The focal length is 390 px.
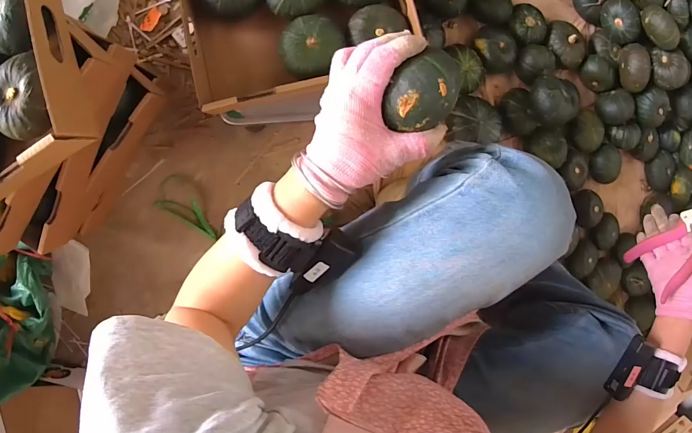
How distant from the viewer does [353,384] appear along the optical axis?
0.258m

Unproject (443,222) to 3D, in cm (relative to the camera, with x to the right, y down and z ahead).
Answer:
(8.3, 0.6, 32.6)

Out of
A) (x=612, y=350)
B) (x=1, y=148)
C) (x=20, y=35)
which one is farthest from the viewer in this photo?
(x=612, y=350)

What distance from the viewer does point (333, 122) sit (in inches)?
12.07

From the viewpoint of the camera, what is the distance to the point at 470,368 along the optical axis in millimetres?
465

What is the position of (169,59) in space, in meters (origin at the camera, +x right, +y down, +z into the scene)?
(-0.336, -0.301, 0.654)

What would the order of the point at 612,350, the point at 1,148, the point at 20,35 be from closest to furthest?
1. the point at 20,35
2. the point at 1,148
3. the point at 612,350

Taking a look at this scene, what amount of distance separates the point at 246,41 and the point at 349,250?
1.323 ft

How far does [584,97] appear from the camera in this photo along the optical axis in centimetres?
72.9

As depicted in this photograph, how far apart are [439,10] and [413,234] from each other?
0.502 m

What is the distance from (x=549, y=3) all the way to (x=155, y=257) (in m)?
1.005

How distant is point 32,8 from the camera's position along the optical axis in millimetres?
250

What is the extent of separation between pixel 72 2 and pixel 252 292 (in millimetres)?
717

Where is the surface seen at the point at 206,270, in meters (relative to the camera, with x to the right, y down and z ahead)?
(-0.122, 0.049, 0.330)

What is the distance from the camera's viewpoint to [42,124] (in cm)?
30.4

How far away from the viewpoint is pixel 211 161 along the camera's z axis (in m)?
0.696

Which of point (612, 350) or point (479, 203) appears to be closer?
point (479, 203)

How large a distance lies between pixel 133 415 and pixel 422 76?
28.9cm

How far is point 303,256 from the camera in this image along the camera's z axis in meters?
0.354

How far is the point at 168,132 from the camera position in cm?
68.1

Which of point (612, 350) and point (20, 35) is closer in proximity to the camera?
point (20, 35)

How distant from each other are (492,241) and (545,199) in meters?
0.057
